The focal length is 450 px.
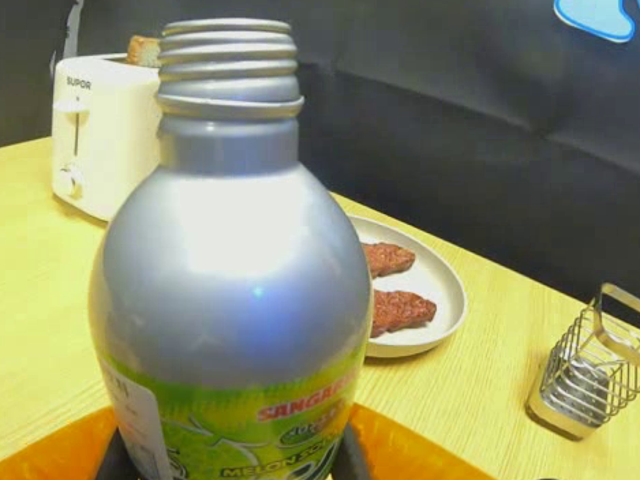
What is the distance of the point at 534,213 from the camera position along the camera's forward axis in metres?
0.53

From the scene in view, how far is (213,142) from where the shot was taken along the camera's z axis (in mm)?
76

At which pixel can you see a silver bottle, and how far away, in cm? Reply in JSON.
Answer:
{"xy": [231, 270], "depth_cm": 7.5}

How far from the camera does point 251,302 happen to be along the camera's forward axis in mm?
75

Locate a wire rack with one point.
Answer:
(590,372)

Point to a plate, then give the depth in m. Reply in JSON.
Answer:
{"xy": [442, 287], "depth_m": 0.388}

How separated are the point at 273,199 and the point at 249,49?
0.03 meters

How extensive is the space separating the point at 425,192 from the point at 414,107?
132 mm

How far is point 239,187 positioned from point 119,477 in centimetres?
9.4

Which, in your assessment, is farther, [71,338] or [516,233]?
[516,233]

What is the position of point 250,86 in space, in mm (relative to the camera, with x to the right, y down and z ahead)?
(-12, -32, 75)

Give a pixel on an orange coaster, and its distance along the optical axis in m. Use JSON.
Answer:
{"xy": [40, 467], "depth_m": 0.085}

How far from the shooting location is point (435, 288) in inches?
15.38

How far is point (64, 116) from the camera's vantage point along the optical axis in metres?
0.37

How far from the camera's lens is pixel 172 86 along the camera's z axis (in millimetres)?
75

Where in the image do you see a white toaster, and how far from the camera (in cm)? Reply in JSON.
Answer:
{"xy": [98, 134], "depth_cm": 35.9}

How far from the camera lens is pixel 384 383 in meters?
0.29

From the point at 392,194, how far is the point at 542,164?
0.21 m

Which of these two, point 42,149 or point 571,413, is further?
point 42,149

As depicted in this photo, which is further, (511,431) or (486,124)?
(486,124)

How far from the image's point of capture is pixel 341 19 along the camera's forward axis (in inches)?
22.16

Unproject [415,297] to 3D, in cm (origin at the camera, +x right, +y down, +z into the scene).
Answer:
(7.7, 5.2, 34.8)
